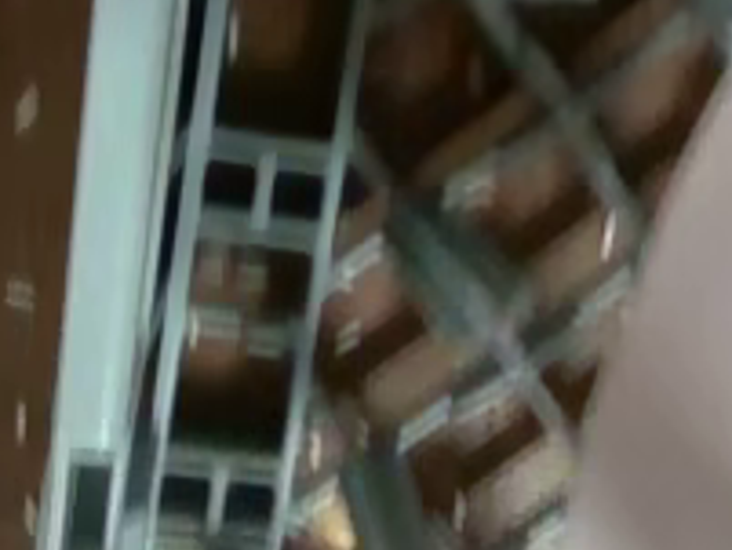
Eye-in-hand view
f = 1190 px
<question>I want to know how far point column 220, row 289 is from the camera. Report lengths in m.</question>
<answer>0.245 m.</answer>
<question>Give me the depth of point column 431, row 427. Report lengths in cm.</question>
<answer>26.3 cm.</answer>
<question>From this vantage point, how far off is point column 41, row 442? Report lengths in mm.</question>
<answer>261 mm.</answer>
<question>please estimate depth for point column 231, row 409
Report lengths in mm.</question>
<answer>255 mm.</answer>
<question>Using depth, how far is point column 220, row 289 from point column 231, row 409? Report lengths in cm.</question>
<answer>2.8 cm.</answer>
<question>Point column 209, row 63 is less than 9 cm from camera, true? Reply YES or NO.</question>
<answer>NO.</answer>
